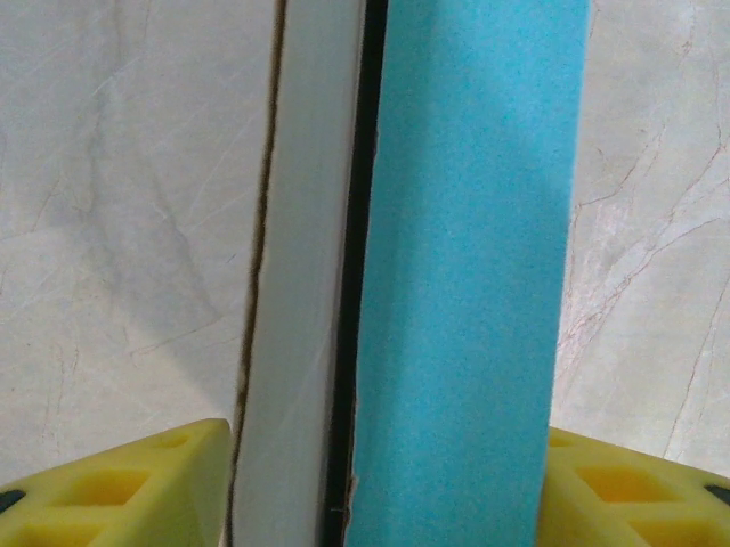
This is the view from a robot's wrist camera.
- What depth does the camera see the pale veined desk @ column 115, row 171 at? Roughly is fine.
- ~19 centimeters
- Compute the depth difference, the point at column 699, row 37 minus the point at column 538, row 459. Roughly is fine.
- ~12 centimeters
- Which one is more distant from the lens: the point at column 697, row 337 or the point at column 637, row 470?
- The point at column 697, row 337
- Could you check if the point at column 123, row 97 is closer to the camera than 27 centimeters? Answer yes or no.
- Yes
